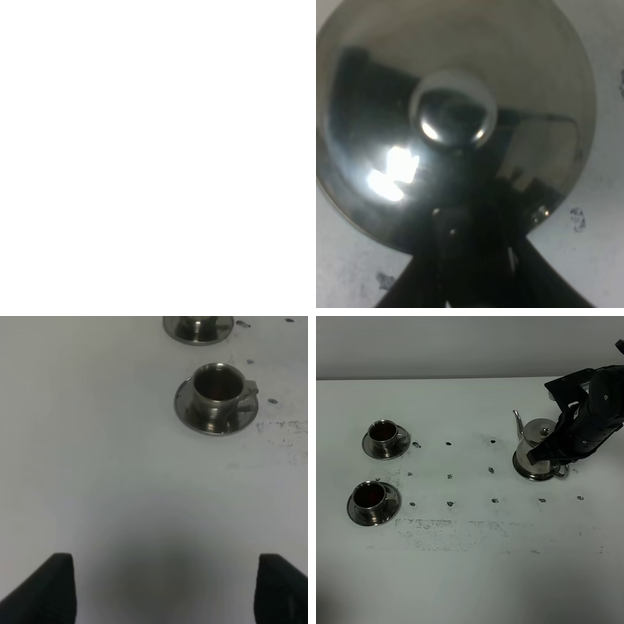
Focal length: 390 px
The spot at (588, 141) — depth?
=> approximately 18.6 cm
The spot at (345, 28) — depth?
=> approximately 17.7 cm
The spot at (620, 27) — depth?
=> approximately 18.6 cm
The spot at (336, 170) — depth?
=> approximately 18.0 cm
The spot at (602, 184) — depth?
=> approximately 19.0 cm
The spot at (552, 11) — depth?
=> approximately 18.2 cm
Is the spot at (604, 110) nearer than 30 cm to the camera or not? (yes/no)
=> yes
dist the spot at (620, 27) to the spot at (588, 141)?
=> approximately 5.5 cm
